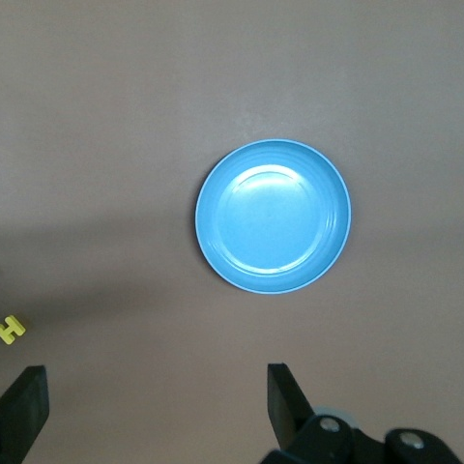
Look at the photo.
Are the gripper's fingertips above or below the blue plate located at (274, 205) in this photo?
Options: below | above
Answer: below
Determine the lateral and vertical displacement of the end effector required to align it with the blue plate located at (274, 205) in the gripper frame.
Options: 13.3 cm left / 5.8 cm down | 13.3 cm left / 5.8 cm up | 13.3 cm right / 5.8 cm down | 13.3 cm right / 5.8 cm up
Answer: 13.3 cm right / 5.8 cm up
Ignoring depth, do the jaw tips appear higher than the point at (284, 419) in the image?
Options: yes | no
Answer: yes
